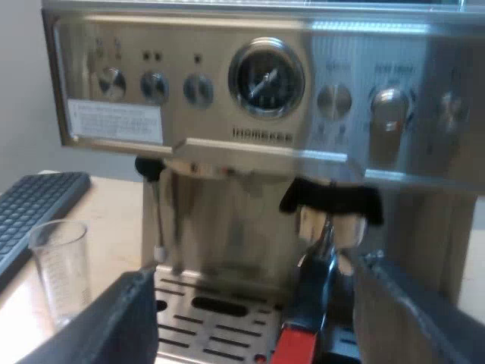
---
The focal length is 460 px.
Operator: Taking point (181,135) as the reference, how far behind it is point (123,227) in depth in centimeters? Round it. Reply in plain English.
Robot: By about 39 cm.
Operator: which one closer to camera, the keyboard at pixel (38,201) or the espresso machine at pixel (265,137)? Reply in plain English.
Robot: That would be the espresso machine.
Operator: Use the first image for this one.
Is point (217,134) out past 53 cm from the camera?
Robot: no
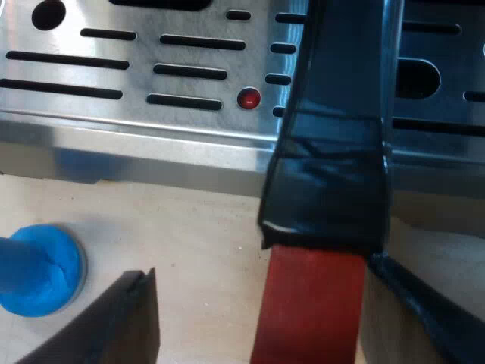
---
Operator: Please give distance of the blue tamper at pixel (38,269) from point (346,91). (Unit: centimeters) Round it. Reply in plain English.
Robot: Estimated: 20 cm.
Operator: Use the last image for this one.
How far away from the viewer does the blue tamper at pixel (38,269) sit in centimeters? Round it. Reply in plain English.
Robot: The depth is 24 cm.
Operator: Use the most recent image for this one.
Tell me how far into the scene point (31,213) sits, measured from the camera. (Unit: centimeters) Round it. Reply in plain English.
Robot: I'd estimate 28 cm.
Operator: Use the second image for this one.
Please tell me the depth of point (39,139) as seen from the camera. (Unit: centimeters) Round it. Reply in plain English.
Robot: Looks like 23 cm.
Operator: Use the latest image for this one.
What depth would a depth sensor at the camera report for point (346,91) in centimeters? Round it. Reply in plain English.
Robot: Somewhere near 10 cm.
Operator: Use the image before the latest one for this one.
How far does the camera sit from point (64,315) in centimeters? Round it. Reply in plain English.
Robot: 47 cm, roughly.
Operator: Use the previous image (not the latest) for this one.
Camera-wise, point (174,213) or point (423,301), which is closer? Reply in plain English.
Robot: The nearer one is point (423,301).
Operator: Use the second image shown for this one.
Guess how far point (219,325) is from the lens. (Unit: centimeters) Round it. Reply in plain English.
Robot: About 25 cm from the camera.
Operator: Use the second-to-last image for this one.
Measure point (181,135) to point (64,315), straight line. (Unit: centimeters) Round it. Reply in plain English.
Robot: They're about 27 cm apart.
